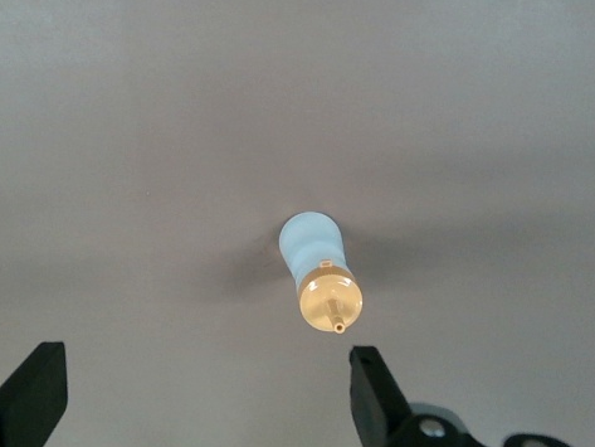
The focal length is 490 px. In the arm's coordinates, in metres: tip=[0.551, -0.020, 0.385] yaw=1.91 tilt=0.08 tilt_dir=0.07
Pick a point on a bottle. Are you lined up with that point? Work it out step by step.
Bottle: at (330, 295)
Going straight down, the gripper lands at: (238, 166)
Error right in the image ≈ 0.079 m
Error up in the image ≈ -0.084 m
Image right, in the arm's axes = (cos(yaw), sin(yaw)) = (cos(1.91), sin(1.91)) = (-0.333, 0.943)
Image up, in the arm's axes = (-sin(yaw), cos(yaw)) = (-0.943, -0.333)
Move = error right × image right + error up × image up = 0.079 × (-0.333, 0.943) + (-0.084) × (-0.943, -0.333) = (0.053, 0.102) m
Goal = tip + move = (0.551, -0.020) + (0.053, 0.102) = (0.604, 0.082) m
Distance to move = √(0.053² + 0.102²) = 0.115 m
Lined up (within 0.02 m)? 0.115 ≥ 0.02, so no
